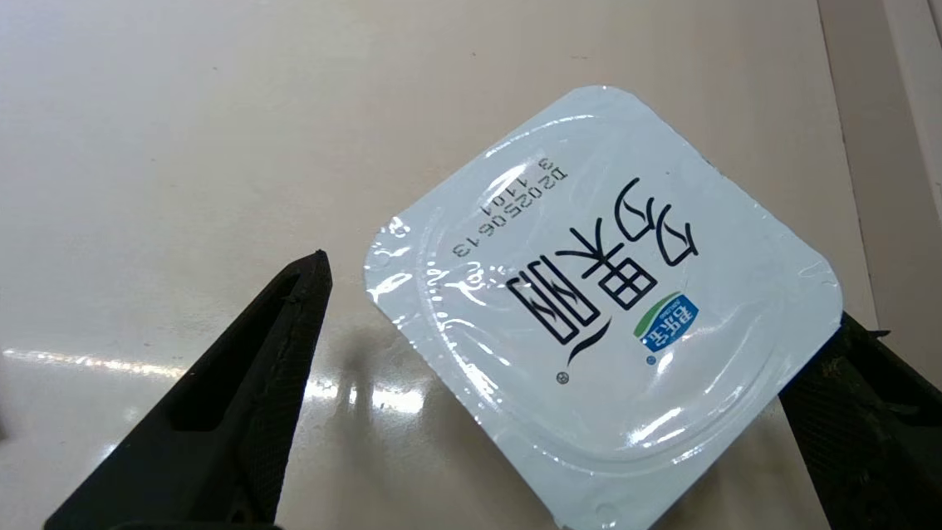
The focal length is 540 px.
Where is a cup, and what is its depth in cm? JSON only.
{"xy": [605, 310], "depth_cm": 8.9}
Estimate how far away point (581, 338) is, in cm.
8.8
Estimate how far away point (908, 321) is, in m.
0.143
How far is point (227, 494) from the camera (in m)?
0.072
